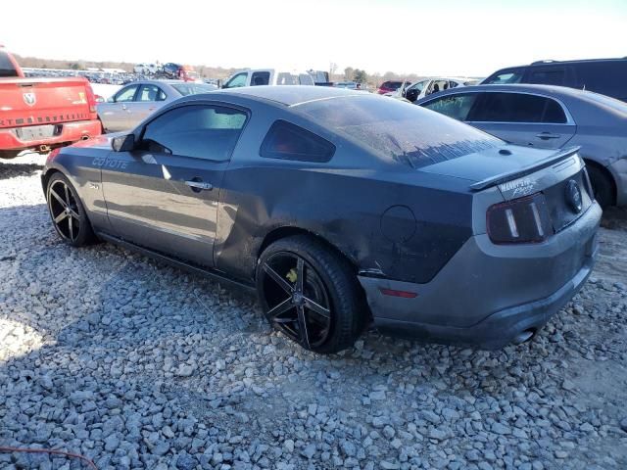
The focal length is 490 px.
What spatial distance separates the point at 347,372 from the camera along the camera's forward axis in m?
2.79

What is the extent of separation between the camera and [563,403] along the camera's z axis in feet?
8.13

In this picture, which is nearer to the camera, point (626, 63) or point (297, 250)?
point (297, 250)

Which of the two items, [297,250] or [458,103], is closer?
[297,250]

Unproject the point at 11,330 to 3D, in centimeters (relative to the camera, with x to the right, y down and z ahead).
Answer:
(-198, 63, 321)

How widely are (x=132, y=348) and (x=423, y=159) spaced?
2075 millimetres

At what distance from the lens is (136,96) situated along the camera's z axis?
10492mm

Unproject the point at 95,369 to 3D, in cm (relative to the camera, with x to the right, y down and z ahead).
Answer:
(-126, 78, 281)

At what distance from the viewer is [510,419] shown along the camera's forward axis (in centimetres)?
240

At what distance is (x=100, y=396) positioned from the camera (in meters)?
2.58

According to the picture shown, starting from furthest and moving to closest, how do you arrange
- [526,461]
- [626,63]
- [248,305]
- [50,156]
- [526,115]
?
[626,63] → [526,115] → [50,156] → [248,305] → [526,461]

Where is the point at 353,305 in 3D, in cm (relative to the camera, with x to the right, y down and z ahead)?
(21, 38, 263)

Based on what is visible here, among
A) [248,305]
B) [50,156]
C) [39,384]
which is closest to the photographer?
[39,384]

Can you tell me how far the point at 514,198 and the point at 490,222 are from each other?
7.2 inches

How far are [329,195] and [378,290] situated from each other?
1.84ft

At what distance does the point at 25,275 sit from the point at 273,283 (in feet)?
7.66

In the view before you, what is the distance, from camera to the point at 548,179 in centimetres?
246

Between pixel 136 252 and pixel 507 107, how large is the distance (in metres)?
4.39

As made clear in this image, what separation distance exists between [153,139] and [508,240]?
104 inches

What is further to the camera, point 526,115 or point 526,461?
point 526,115

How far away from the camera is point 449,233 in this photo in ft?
7.39

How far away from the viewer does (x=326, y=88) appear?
11.5ft

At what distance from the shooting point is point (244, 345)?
305 centimetres
